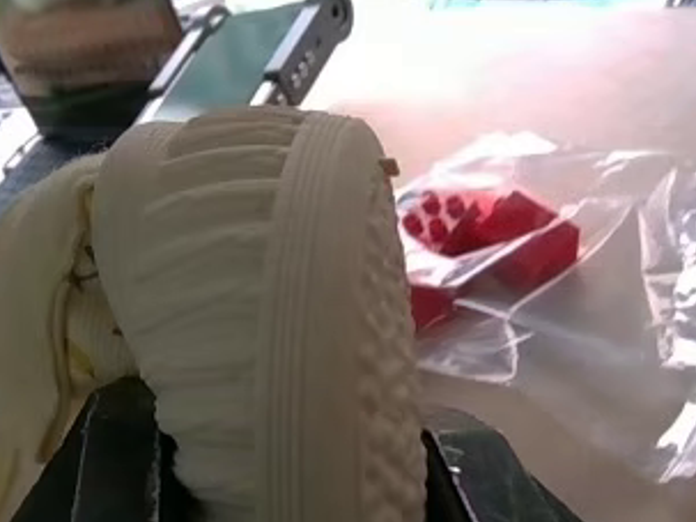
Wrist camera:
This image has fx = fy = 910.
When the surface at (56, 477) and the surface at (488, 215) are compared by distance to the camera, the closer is the surface at (56, 477).
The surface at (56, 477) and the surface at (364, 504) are 24 millimeters apart.
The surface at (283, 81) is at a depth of 492 millimeters.
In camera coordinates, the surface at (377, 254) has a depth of 73 millimeters.
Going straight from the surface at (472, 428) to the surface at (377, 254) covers 18 millimeters.
